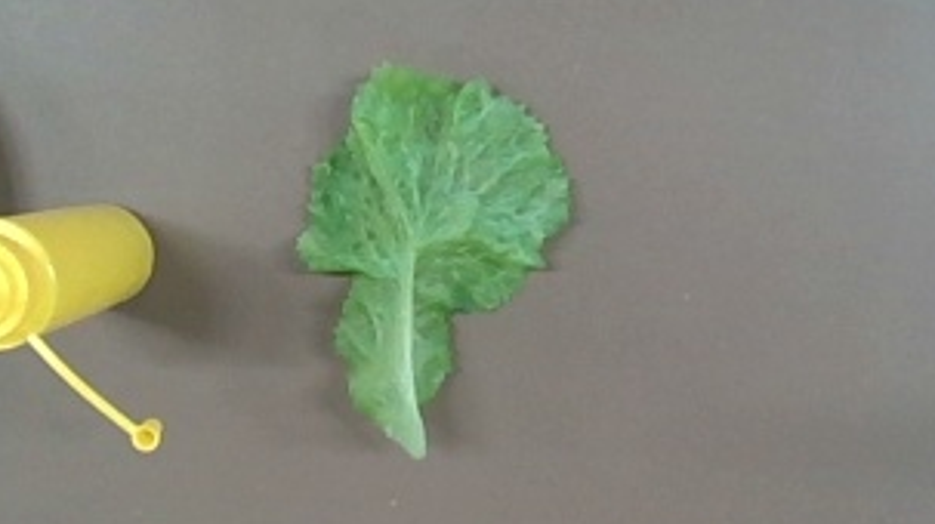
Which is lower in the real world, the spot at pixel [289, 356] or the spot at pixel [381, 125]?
spot at pixel [289, 356]
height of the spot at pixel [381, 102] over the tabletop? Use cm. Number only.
2
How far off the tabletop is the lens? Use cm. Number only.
56
